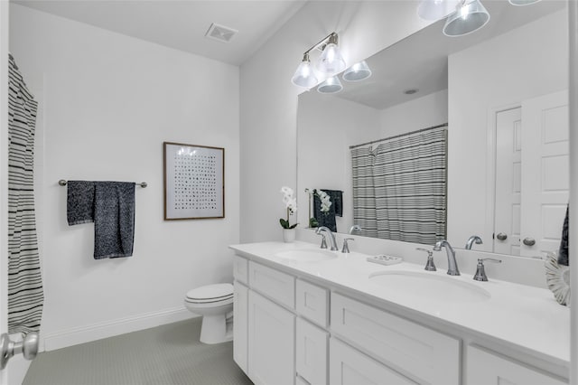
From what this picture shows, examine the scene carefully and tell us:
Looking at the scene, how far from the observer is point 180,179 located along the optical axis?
2.89 meters

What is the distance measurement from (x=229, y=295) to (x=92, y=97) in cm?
200

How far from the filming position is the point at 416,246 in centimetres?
150

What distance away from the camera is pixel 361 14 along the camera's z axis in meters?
1.80

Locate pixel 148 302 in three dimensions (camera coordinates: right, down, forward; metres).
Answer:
(-1.27, 1.00, 2.74)

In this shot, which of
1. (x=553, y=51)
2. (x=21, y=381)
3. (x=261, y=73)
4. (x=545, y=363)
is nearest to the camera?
(x=545, y=363)

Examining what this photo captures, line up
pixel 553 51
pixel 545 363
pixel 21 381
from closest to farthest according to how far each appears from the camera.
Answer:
pixel 545 363
pixel 553 51
pixel 21 381

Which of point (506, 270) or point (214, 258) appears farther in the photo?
point (214, 258)

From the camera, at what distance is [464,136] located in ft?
4.34

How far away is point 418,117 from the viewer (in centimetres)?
154

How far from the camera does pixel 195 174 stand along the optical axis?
2971mm

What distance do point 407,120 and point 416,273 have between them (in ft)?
2.56

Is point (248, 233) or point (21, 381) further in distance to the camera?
point (248, 233)

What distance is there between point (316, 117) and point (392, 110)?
65cm

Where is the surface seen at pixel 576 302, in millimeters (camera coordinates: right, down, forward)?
(314, 120, 330)

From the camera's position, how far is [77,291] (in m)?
2.44

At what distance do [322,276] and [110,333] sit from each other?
7.42 ft

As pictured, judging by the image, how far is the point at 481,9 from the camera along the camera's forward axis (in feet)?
4.04

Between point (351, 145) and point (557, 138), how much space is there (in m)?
1.02

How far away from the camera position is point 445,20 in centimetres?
136

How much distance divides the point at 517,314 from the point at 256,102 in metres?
2.58

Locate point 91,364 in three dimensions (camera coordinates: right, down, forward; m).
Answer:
(-1.40, 1.22, 2.13)

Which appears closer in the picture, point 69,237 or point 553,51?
point 553,51
